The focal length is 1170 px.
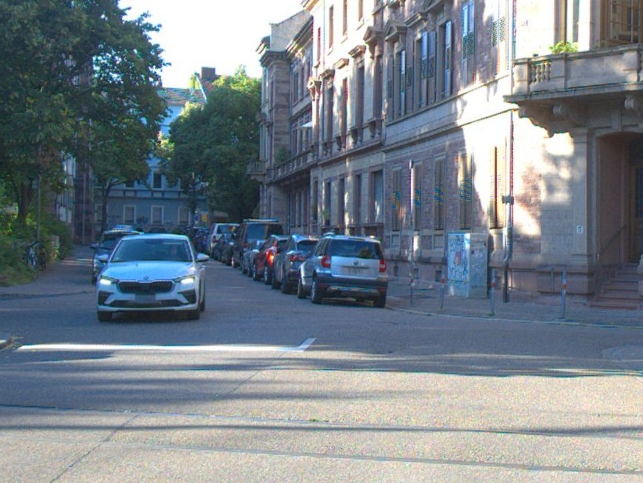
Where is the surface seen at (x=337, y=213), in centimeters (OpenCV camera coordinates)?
(70, -119, 5215)

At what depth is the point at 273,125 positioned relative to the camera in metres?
76.7

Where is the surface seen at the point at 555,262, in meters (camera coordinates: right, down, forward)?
(5.57, 0.49, 27.66)

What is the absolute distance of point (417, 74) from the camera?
38969 mm

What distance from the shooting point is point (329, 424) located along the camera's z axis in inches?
386

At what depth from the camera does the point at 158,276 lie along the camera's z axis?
20.8 m

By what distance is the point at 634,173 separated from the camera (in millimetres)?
27772

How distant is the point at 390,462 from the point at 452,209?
86.8 ft

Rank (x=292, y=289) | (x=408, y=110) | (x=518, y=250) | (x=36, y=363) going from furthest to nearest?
(x=408, y=110), (x=292, y=289), (x=518, y=250), (x=36, y=363)

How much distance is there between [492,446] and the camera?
334 inches

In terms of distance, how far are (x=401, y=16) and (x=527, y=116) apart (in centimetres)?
1434

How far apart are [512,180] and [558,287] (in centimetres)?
295

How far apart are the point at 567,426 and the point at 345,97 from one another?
42.8 metres

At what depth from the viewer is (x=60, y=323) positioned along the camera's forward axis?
2194 cm

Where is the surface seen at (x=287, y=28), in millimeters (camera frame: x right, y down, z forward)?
(-2287, -13790, 79987)

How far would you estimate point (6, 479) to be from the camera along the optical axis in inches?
292

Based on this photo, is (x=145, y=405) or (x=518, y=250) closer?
(x=145, y=405)

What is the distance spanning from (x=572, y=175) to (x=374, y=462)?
2011 cm

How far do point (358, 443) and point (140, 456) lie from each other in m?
1.57

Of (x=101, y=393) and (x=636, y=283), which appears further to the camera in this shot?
(x=636, y=283)

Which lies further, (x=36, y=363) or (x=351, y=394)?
(x=36, y=363)

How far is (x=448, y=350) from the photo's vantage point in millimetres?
15973

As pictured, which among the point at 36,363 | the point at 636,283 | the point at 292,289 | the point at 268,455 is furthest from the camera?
the point at 292,289
